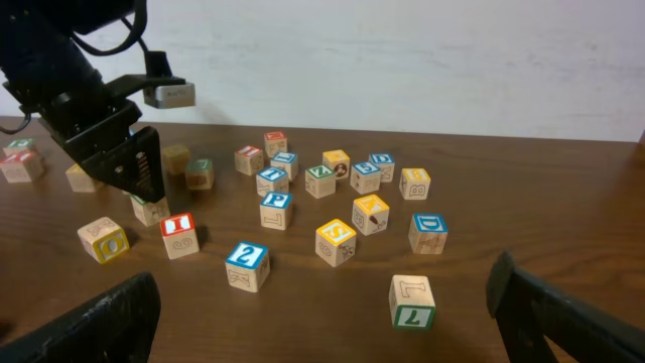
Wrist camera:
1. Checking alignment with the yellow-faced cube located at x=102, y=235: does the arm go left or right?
Left.
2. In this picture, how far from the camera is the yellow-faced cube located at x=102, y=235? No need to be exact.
12 in.
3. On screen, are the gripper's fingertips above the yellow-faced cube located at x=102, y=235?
No.
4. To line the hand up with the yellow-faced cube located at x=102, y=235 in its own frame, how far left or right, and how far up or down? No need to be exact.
8 in left / 4 in down.
